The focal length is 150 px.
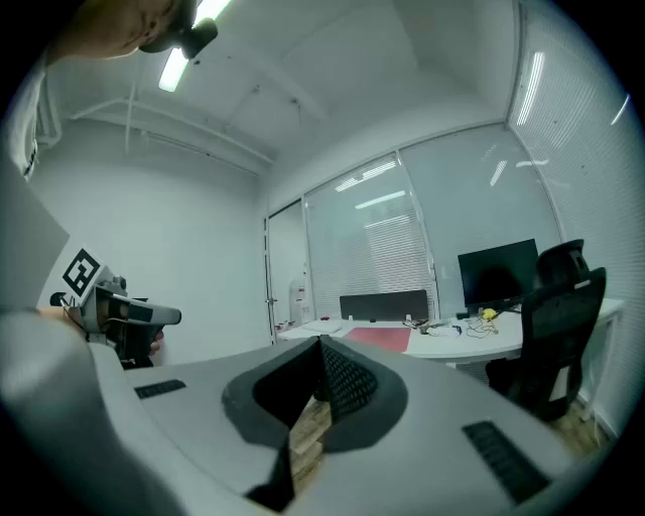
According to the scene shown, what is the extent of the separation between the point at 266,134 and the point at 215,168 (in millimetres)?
987

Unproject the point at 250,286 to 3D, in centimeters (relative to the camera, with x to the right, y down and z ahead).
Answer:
(-112.1, 41.9, 221.7)

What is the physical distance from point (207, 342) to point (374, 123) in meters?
3.403

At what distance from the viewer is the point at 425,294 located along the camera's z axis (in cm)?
102.8

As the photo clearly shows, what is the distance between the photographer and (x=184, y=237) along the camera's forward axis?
155.1 centimetres

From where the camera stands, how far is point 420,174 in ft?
3.670

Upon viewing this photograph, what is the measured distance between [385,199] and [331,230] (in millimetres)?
647

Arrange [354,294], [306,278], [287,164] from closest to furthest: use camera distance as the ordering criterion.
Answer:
[354,294] → [306,278] → [287,164]

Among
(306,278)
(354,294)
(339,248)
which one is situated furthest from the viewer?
(306,278)

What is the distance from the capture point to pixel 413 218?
3.804 feet

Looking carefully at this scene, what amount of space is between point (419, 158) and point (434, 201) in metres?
0.457

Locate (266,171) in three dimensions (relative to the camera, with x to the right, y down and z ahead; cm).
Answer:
(-104.8, -164.9, 252.3)

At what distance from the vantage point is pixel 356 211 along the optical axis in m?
1.484

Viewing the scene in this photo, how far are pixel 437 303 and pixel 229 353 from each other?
8.254ft

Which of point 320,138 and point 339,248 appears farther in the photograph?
point 320,138

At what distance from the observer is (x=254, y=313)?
2.173 meters

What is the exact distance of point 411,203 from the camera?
1.173m

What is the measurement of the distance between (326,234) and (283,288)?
1.167 meters

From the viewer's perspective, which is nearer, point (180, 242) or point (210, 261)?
point (180, 242)

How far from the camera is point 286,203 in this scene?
208.7cm

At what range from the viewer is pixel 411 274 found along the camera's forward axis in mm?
1144

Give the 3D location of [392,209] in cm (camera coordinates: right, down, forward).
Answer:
(63.4, -46.1, 127.1)

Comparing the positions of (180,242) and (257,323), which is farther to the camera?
(257,323)
